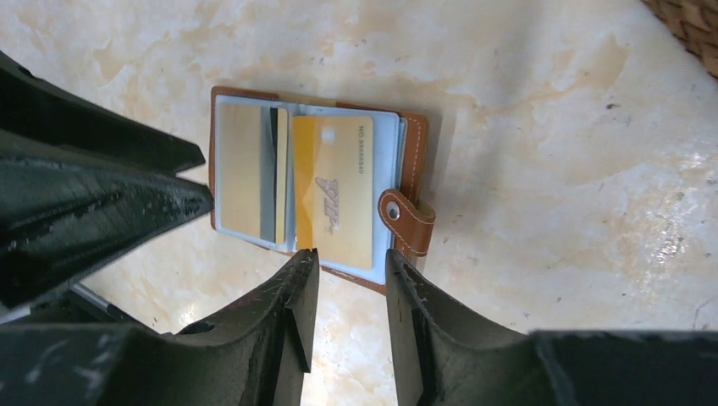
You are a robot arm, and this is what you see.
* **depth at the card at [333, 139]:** 202 mm
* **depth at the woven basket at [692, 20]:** 130 mm
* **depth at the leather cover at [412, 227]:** 178 mm
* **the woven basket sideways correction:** Right: 124 mm
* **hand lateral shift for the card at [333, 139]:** Left: 10 mm
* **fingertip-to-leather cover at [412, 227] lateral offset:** Right: 30 mm
